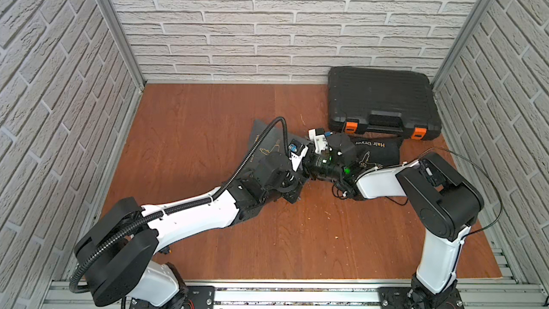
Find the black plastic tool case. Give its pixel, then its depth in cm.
(406, 96), 112.5 cm
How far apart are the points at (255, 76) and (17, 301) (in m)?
0.934
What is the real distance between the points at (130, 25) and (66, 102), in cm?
37.4
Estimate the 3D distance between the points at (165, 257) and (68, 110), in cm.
47.2
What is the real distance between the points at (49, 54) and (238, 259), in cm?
70.1
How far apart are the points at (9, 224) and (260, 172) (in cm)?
53.5
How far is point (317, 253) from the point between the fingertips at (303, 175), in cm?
21.3
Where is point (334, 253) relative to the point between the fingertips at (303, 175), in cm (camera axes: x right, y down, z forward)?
8.1, 20.8, -0.7
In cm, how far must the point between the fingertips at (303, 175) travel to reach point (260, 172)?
23.3
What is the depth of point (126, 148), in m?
1.029
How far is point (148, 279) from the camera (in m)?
0.534
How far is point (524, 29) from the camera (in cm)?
83.6
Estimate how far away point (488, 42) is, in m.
0.975
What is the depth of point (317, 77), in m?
1.241
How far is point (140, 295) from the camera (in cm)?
55.2
